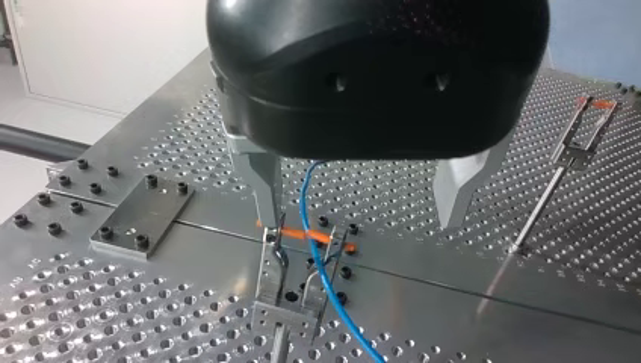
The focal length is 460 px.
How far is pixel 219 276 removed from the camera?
0.373m

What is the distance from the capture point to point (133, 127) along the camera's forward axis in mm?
524

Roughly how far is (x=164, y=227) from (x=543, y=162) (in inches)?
19.69

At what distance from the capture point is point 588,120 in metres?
0.779

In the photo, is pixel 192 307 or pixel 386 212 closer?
pixel 192 307

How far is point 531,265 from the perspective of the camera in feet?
1.483

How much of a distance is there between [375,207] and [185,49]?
1339 mm

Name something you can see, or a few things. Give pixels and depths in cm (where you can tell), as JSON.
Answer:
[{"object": "bolted plate", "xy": [139, 220], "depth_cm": 40.2}, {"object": "cable", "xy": [303, 206]}, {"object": "clip", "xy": [292, 285], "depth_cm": 37.7}]

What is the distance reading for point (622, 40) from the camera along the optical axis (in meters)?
1.058

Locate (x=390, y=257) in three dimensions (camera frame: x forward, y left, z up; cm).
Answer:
(42.6, -6.0, -5.8)

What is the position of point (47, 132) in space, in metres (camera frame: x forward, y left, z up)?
(1.650, 0.995, 0.227)

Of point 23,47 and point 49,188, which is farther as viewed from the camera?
point 23,47

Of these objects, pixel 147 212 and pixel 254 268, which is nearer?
pixel 254 268

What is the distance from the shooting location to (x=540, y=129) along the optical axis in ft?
2.358

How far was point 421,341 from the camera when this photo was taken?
0.357 metres

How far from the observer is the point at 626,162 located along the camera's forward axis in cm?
67.4

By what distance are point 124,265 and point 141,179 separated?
0.380 ft

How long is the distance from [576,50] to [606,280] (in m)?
0.880
